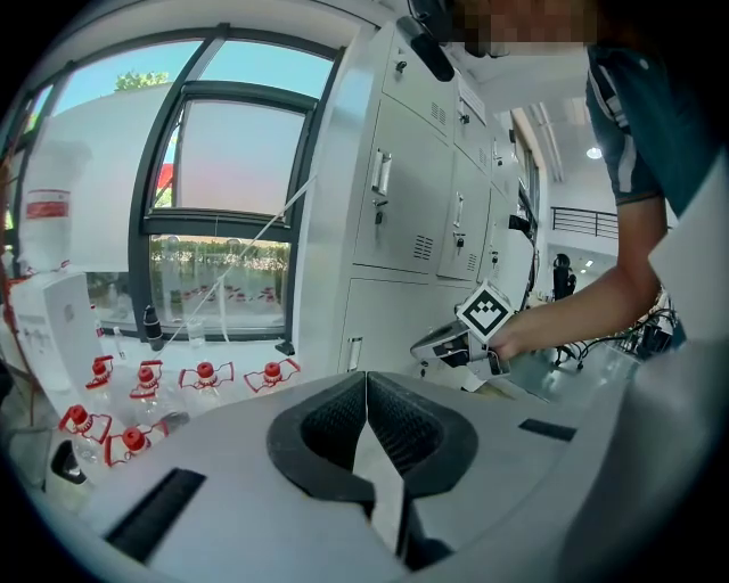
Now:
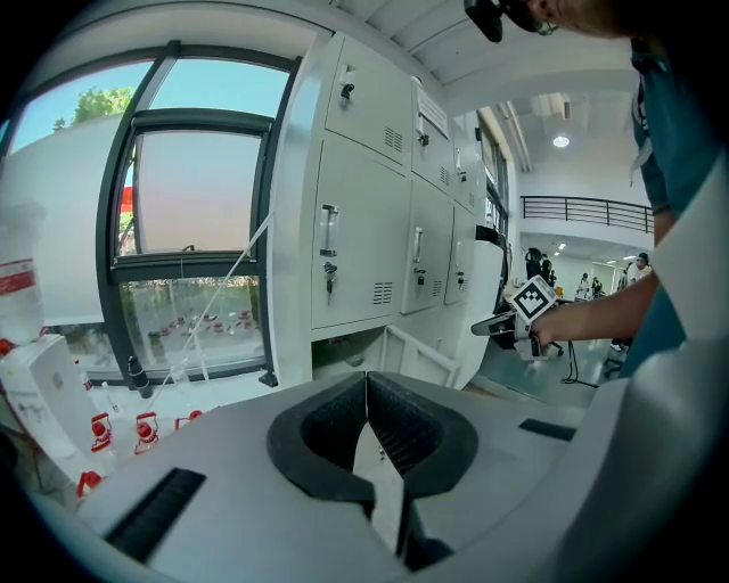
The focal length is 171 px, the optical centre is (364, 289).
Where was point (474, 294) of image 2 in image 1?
[504, 282]
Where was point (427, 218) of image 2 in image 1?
[467, 189]
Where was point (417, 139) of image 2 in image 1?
[458, 118]
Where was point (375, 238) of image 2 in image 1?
[420, 192]
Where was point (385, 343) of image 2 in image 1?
[419, 304]
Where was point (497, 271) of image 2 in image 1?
[526, 268]
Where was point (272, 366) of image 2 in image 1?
[291, 336]
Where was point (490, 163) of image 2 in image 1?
[522, 169]
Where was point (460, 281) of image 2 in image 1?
[494, 261]
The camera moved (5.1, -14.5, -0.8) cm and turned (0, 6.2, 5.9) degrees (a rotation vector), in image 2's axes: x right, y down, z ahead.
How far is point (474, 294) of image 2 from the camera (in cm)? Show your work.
Match in image 1: (504, 282)
Lens distortion: too large to triangulate
Estimated depth ≈ 94.5 cm
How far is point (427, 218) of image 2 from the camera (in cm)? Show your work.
Match in image 1: (467, 189)
Lens distortion: too large to triangulate
Estimated depth ≈ 56.2 cm
